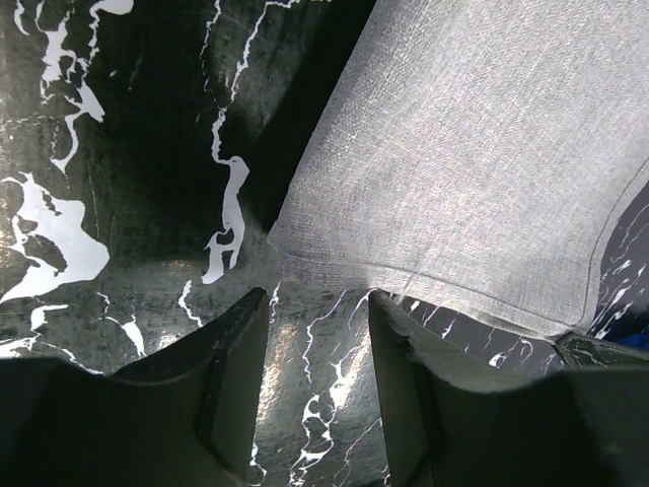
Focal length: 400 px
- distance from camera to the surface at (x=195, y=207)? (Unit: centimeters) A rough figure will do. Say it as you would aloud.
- fourteen centimetres
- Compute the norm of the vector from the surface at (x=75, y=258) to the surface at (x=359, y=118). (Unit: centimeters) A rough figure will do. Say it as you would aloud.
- eleven centimetres
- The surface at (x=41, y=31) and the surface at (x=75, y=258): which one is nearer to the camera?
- the surface at (x=41, y=31)
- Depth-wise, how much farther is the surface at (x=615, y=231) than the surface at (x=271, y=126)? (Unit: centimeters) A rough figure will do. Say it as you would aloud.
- sixteen centimetres
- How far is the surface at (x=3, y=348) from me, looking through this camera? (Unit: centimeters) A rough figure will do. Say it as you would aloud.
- thirteen centimetres
